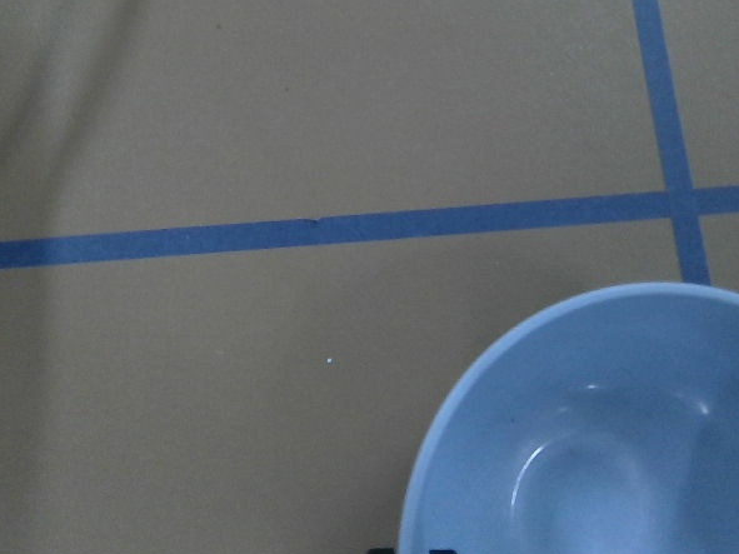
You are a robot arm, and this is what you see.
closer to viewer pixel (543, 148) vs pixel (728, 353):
pixel (728, 353)
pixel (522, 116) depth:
21.1 centimetres
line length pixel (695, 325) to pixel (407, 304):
8.6 centimetres
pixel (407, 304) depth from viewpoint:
19.8 centimetres
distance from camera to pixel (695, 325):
16.2 centimetres
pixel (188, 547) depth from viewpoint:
18.3 centimetres
